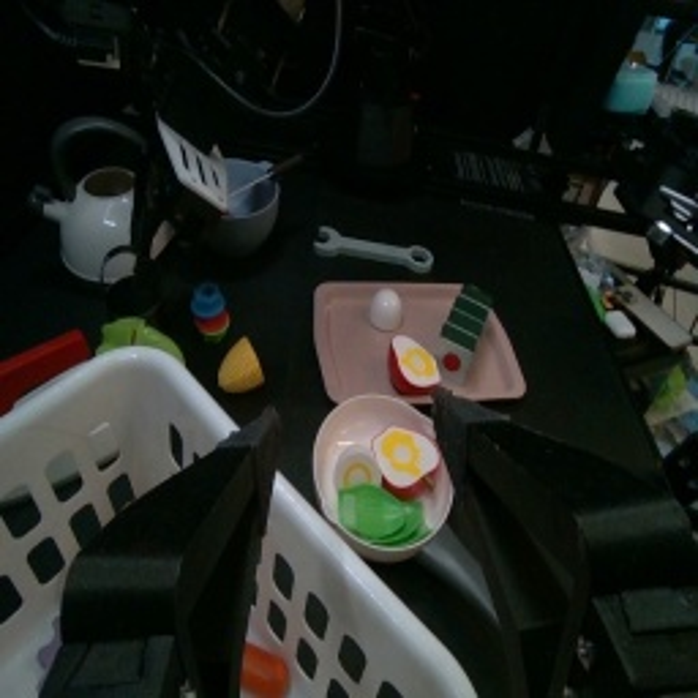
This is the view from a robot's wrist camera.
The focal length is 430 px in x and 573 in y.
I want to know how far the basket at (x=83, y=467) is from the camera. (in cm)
Around 27.9 cm.

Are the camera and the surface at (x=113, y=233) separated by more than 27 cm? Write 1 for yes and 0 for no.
1

